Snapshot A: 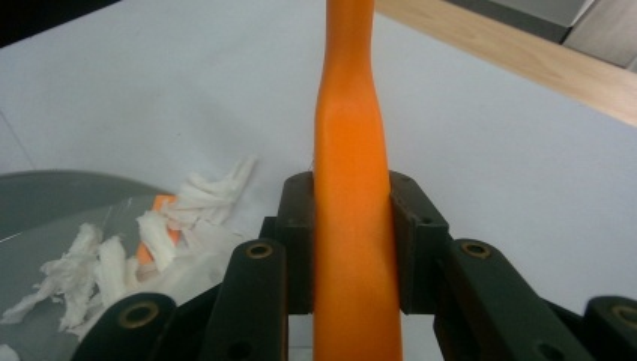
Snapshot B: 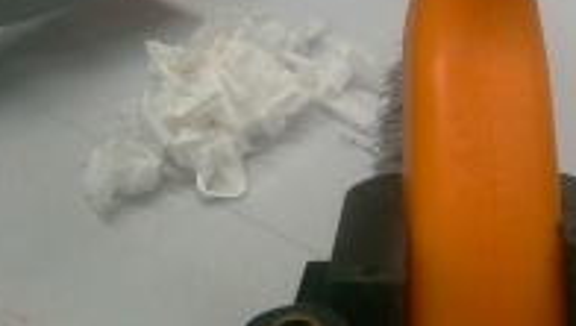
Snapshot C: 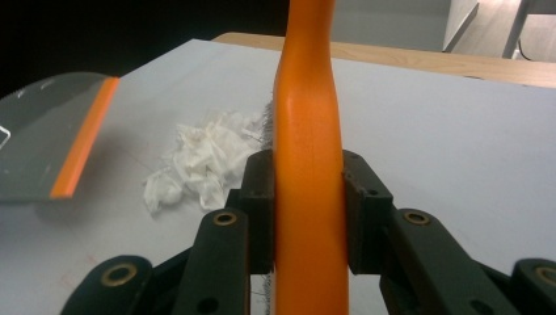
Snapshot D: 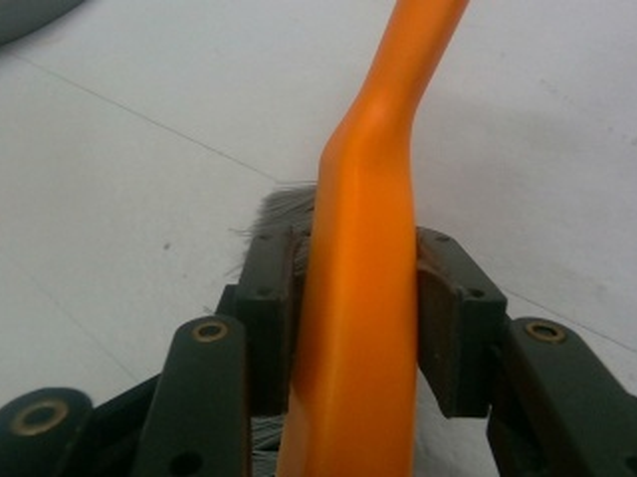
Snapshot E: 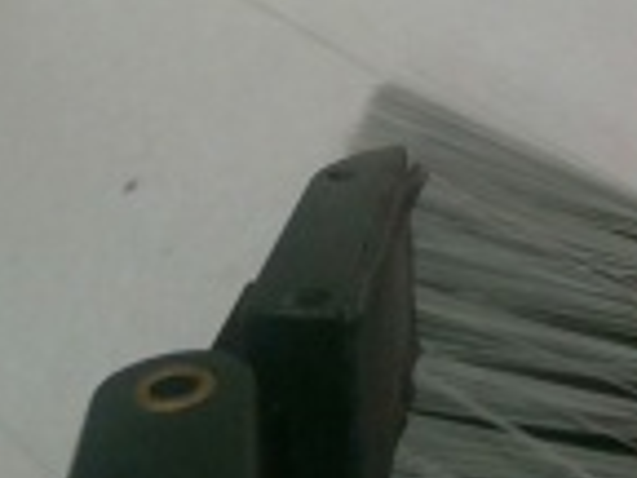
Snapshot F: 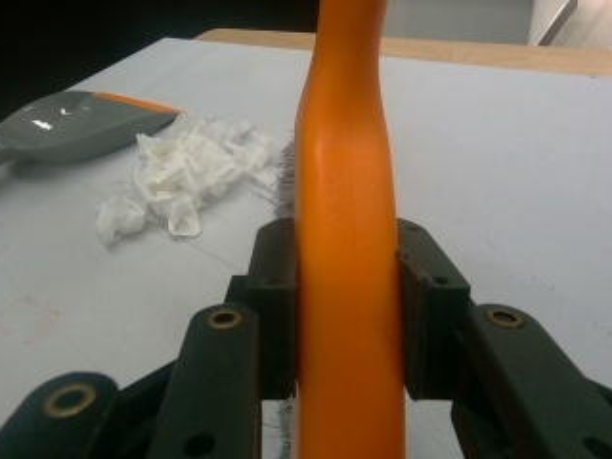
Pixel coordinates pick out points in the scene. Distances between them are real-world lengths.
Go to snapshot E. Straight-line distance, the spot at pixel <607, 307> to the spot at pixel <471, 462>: 3.7 centimetres.
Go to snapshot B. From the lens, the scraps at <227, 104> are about 31.0 centimetres away.
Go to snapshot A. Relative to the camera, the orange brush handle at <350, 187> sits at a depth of 9.1 centimetres.
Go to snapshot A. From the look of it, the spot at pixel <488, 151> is 21.1 centimetres from the camera.
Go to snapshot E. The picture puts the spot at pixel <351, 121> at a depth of 19.2 centimetres.
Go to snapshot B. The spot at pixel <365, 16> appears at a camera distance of 39.2 centimetres.
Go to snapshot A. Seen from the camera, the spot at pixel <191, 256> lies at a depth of 17.3 centimetres.
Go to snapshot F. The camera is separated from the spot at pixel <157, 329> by 23.5 centimetres.
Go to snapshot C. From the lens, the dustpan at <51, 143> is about 26.6 centimetres away.
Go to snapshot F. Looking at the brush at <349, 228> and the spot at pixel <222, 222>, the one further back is the spot at pixel <222, 222>.
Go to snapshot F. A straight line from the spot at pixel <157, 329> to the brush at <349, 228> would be 18.3 centimetres long.
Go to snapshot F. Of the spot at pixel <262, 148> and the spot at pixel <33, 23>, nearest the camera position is the spot at pixel <262, 148>.
